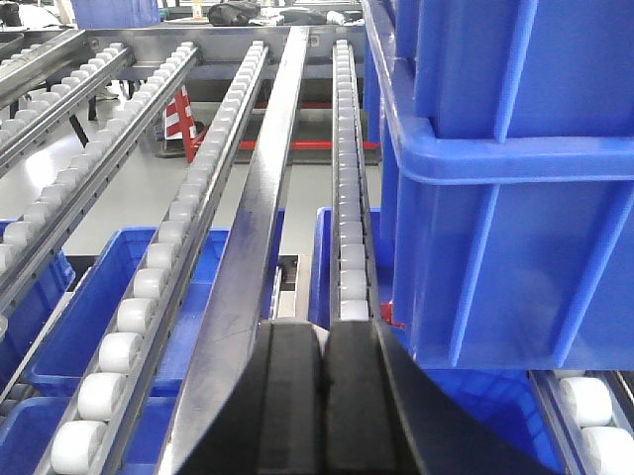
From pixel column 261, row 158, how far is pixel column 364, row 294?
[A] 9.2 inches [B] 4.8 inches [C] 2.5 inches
[A] 9.2 inches

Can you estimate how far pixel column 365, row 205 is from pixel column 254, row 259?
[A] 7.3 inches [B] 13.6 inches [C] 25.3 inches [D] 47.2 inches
[A] 7.3 inches

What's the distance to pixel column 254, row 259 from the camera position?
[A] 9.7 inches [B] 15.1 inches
[B] 15.1 inches

